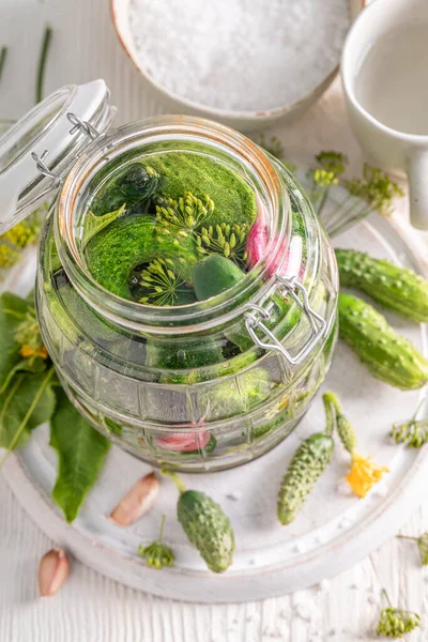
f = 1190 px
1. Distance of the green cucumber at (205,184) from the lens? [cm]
Roughly 49.2 centimeters from the viewpoint.
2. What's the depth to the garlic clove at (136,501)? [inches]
Depth: 23.3 inches.
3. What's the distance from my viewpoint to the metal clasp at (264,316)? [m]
Roughly 0.463 meters from the viewpoint.
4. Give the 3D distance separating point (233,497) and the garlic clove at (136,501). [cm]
Roughly 4.8 centimeters.
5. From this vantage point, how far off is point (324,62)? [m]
Estimated at 0.670 meters.
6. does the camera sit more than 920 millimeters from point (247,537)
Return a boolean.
False
